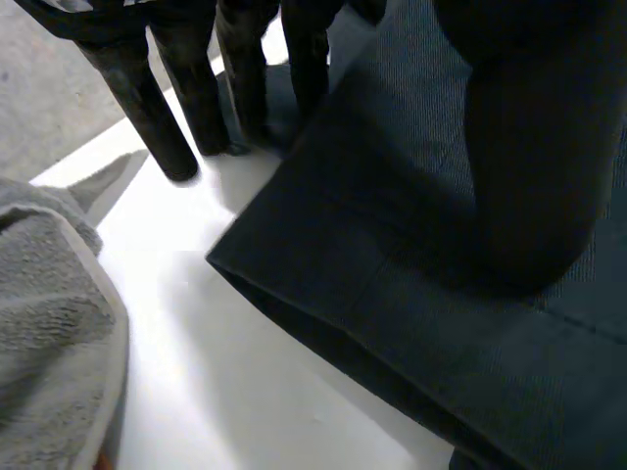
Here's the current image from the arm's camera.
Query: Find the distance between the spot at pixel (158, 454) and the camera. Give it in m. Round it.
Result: 0.14 m
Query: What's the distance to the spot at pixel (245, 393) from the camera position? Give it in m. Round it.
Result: 0.15 m
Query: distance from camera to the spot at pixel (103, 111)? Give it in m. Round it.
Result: 0.49 m
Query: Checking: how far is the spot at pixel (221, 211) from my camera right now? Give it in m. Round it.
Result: 0.24 m
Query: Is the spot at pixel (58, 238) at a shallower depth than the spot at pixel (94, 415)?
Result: no
